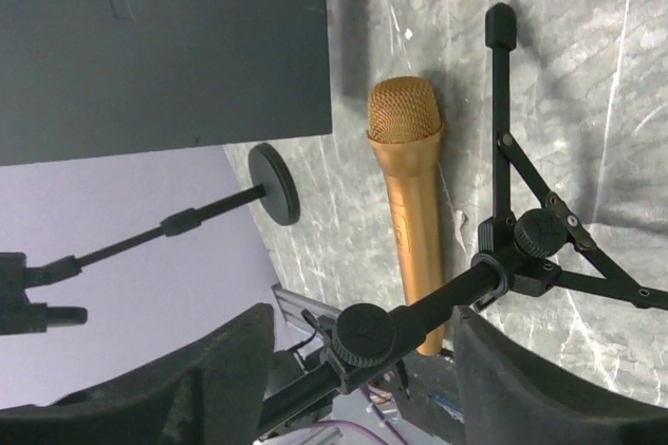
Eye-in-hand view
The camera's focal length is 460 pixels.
Operator: Is the gripper going to be short of the gold microphone at <406, 127> even after moving 8 centimeters in the direction it points?
a. Yes b. No
Robot: a
Operator: does the gripper need to shift left to line up with the gold microphone at <406, 127>
a. Yes b. No
Robot: b
